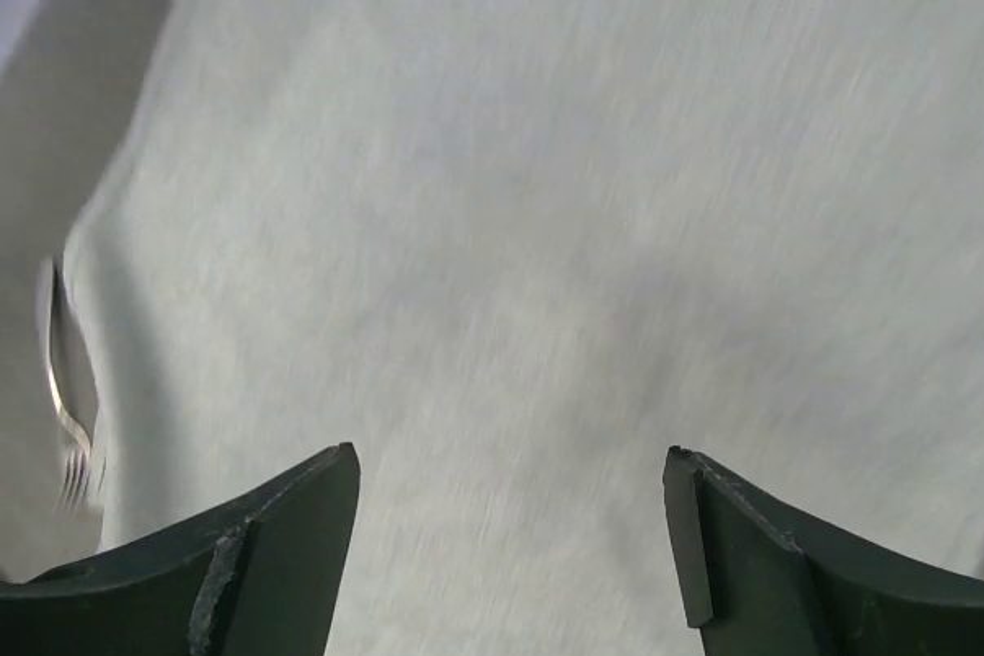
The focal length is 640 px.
Does the end effector need a leftward or rightward shift to align with the fork? Left
whats the distance to the cloth at (509, 245) from the gripper fingers
A rough figure will do. Don't use digits. Eighteen centimetres
how far is the fork in front of gripper along the direction its pointing
A rough figure will do. Don't use digits. Fourteen centimetres
